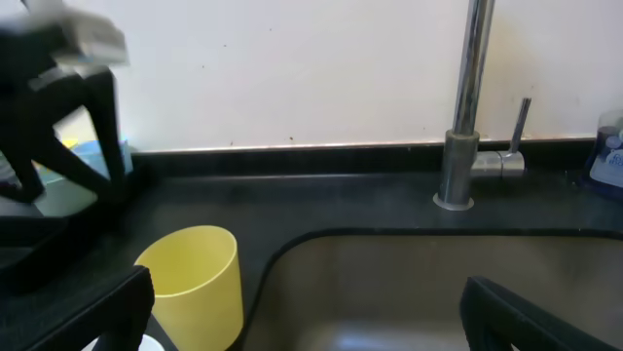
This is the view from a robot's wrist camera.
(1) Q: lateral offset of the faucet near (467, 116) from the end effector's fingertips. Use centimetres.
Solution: right by 17.0 cm
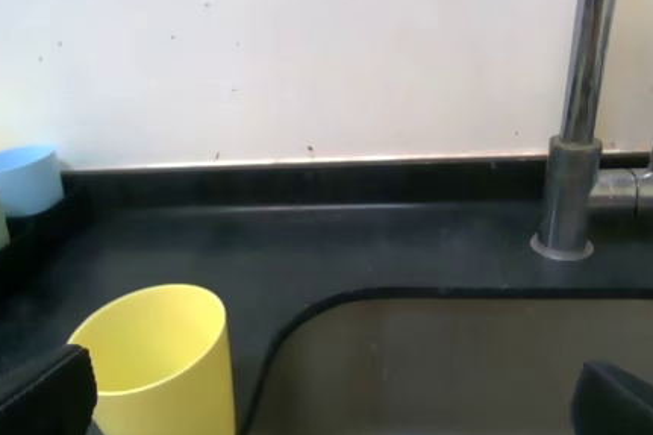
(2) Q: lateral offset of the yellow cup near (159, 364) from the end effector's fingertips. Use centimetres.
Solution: left by 9.8 cm
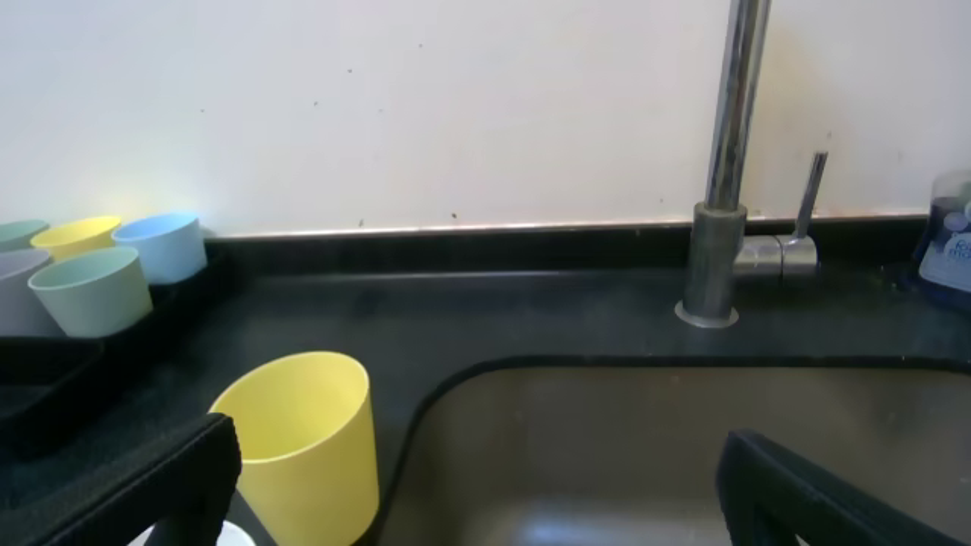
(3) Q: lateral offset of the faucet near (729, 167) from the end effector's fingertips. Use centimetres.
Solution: right by 16.7 cm
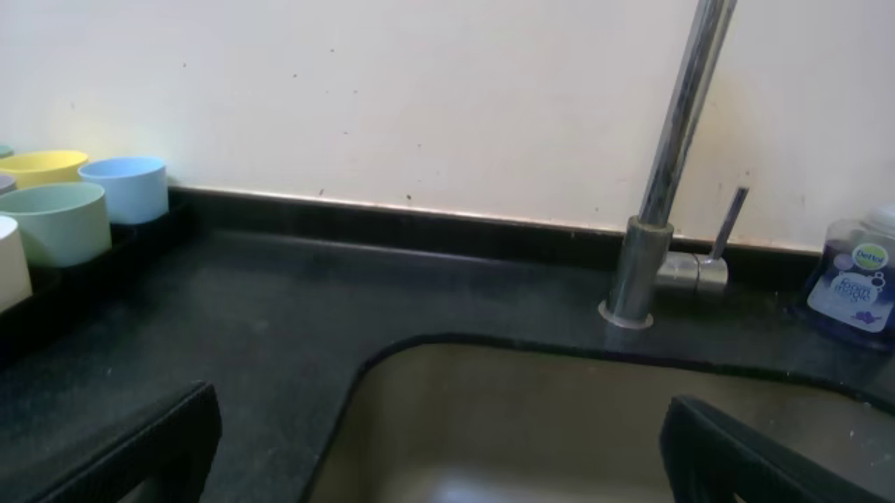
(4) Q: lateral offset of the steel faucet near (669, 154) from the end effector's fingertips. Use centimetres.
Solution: right by 16.6 cm
